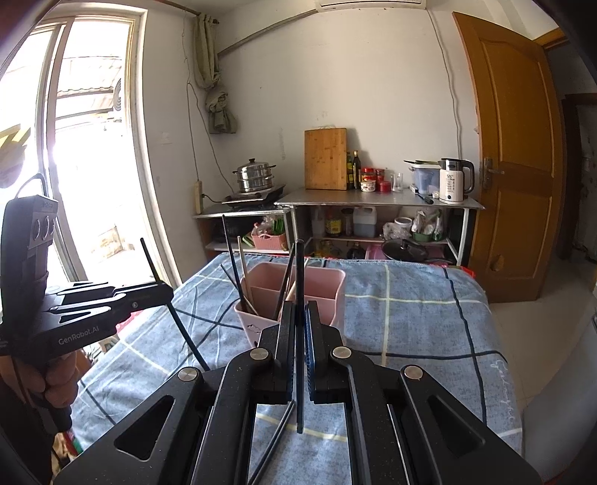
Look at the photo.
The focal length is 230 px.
Question: What is the distance between pixel (179, 229) and pixel (251, 198), measured point to point (cm)? Tell me briefly.
Answer: Approximately 54.2 centimetres.

Question: How far away from the viewer does pixel (316, 371) sit (cm)? Tell me briefly.
Answer: Around 7.1 centimetres.

Question: Which is closer to the camera if you compare pixel (179, 229) and pixel (365, 272)? Answer in a sentence.
Answer: Pixel (365, 272) is nearer.

Question: Which one is closer up, pixel (209, 149) or pixel (140, 293)? Tell me briefly.
Answer: Should be pixel (140, 293).

Question: Tell me the distance from the viewpoint to pixel (251, 198). Use cm. Tell me briefly.
Answer: 138.1 centimetres.

Question: Estimate the distance between the camera and pixel (466, 243). Use cm. Tell me briefly.
Answer: 110.0 centimetres or so.

